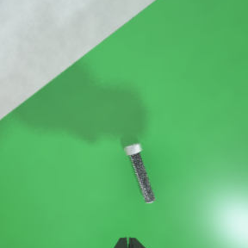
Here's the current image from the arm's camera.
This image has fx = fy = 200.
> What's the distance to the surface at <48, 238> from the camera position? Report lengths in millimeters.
230
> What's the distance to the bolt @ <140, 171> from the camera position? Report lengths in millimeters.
201
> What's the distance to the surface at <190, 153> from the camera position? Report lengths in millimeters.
208
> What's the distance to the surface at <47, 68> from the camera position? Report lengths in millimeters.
1175
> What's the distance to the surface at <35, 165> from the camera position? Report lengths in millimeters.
234
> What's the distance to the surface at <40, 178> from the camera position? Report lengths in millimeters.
233
